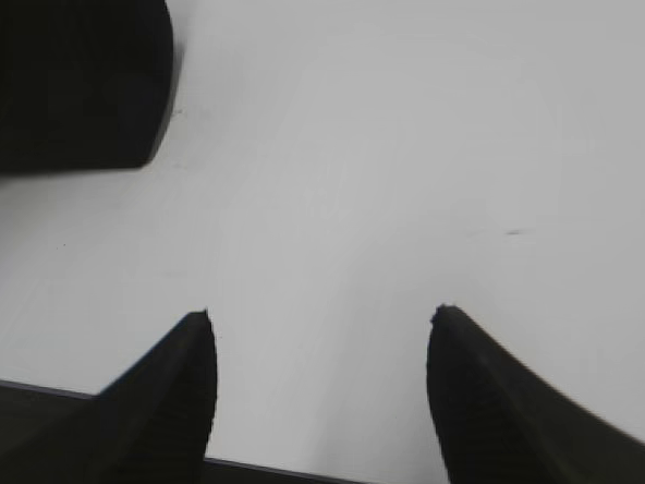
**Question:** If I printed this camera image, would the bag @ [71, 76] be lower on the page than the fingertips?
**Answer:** No.

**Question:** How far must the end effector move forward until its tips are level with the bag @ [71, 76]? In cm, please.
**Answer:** The bag @ [71, 76]: 28 centimeters.

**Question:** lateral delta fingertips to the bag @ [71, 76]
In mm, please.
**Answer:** Approximately 165 millimeters left.

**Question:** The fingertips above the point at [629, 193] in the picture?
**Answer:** No.

